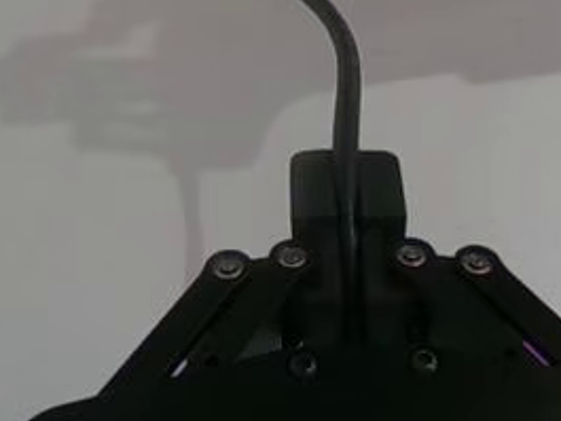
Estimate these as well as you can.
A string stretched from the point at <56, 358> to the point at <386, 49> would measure 19.6 centimeters.
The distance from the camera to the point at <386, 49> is 38.6 centimeters.
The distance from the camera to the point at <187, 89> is 38.5 centimeters.
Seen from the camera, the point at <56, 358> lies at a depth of 34.3 centimeters.
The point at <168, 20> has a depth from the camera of 40.1 centimeters.
